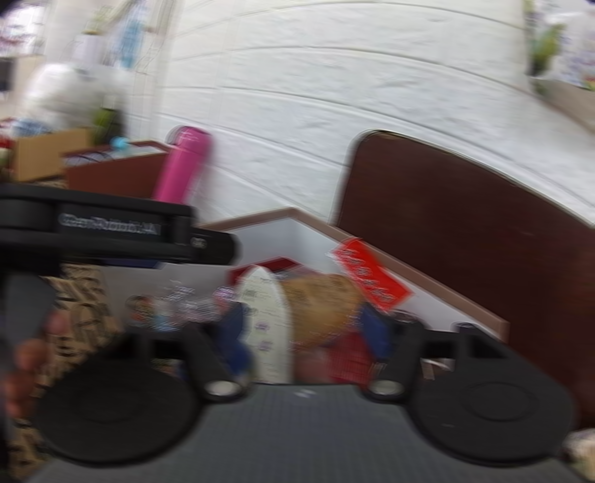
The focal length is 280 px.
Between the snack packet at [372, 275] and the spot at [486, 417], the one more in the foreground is the spot at [486, 417].
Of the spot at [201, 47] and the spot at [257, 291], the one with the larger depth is the spot at [201, 47].
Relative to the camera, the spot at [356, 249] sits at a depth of 308 mm.
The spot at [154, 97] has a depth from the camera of 626 mm.
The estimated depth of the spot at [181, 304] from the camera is 240 mm.
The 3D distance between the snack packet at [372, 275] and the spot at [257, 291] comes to 119 mm.
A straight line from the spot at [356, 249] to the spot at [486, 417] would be 270 mm long.
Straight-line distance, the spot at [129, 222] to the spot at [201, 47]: 594 mm.
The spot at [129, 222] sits 78 mm from the camera.
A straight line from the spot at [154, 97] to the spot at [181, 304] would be 685 mm long.
